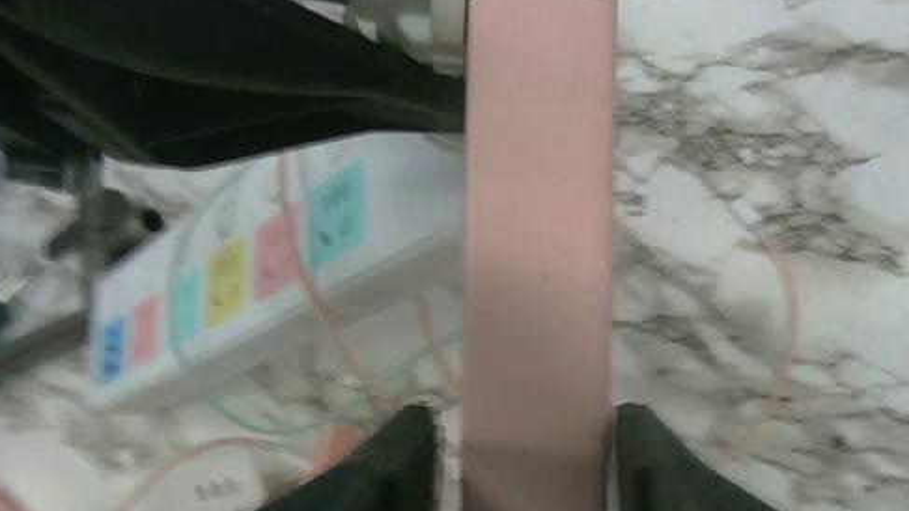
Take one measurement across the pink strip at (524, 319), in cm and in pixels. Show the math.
Actual size: about 2.5 cm
Edges: (466, 319), (611, 321)
Size in the image = sqrt((611 - 466)^2 + (321 - 319)^2) = 145 px
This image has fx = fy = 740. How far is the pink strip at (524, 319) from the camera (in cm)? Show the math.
Depth = focal length * actual size / size in the image = 740 * 2.5 / 145 = 12.8 cm
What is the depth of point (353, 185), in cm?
24.8
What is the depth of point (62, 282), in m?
0.476
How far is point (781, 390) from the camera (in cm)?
32.2
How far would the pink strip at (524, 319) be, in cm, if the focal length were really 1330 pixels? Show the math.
Depth = focal length * actual size / size in the image = 1330 * 2.5 / 145 = 22.9 cm
